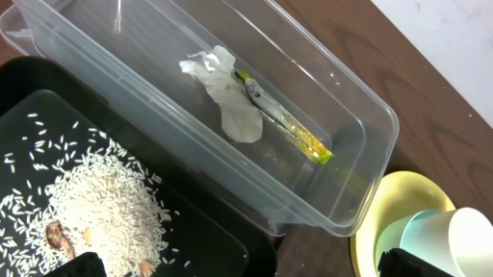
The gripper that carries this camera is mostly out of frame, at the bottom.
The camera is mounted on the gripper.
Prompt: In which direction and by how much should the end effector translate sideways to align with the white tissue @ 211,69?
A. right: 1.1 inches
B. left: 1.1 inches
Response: B.

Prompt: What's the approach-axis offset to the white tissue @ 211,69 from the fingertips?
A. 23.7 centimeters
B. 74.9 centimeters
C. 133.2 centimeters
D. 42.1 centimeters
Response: A.

